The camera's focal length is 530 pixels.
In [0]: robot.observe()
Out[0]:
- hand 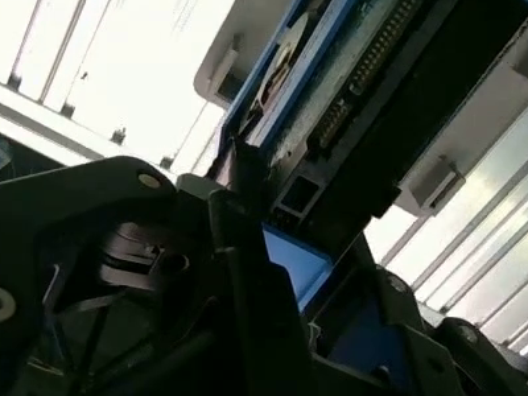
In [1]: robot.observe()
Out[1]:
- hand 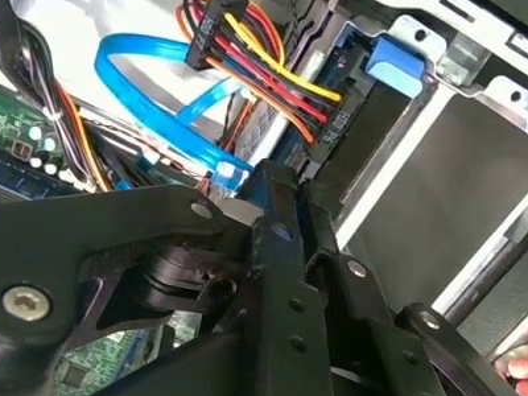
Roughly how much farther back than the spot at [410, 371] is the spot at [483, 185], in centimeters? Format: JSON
{"value_cm": 13.2}

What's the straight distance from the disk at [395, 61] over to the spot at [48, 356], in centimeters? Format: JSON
{"value_cm": 12.9}

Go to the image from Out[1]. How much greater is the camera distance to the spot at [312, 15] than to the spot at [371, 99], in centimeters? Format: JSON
{"value_cm": 5.9}

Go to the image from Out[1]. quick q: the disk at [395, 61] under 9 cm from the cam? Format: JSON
{"value": false}

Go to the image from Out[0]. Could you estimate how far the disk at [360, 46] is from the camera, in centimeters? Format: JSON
{"value_cm": 11.5}

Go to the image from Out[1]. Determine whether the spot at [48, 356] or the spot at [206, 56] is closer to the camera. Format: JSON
{"value": "spot at [48, 356]"}

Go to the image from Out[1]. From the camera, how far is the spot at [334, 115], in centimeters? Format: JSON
{"value_cm": 15.8}

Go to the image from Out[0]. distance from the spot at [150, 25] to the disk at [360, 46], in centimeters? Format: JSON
{"value_cm": 27.2}

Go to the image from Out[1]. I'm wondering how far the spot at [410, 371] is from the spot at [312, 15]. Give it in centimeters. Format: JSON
{"value_cm": 17.3}

